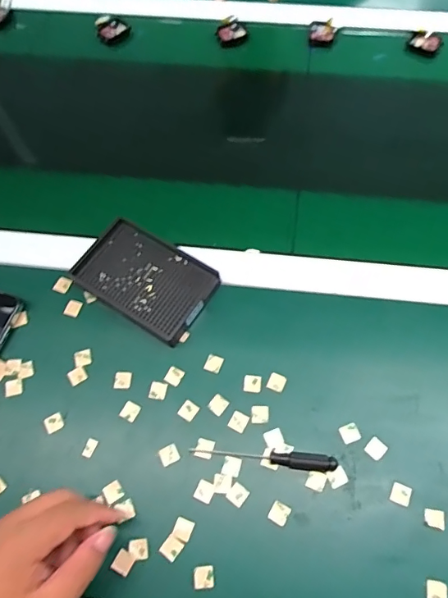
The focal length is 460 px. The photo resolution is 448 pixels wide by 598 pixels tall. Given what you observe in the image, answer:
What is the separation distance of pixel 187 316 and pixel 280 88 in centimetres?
84.1

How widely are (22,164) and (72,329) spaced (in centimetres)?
74.4

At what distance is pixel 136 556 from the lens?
398 millimetres

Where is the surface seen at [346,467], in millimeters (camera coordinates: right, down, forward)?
(112, 153, 416)

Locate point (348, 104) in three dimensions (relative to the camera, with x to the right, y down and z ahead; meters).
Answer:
(0.316, -0.495, 1.141)

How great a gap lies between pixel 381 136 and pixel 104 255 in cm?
96.1

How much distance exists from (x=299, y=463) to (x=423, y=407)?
0.131 meters

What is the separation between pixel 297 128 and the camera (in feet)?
3.779

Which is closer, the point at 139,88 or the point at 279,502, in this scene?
the point at 279,502

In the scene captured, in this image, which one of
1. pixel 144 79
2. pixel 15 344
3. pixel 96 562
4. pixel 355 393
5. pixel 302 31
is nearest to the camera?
pixel 96 562

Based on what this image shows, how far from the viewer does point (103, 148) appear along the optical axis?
111.1 cm

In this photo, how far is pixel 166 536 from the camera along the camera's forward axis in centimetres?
40.3

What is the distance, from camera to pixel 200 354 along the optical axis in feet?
1.534

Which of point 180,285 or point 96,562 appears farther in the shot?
point 180,285

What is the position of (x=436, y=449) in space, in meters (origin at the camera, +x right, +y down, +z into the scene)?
(0.196, 0.138, 0.417)

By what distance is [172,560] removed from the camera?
1.296 feet

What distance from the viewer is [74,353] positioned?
0.472 metres

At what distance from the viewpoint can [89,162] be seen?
3.620 feet

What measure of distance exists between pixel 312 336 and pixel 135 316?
0.181 metres

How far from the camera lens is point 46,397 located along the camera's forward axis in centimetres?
45.9

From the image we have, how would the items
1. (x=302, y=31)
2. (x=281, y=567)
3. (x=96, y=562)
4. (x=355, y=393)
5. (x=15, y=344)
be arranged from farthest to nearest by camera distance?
(x=302, y=31), (x=15, y=344), (x=355, y=393), (x=281, y=567), (x=96, y=562)

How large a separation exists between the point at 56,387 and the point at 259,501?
0.733 feet

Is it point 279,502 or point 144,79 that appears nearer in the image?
point 279,502
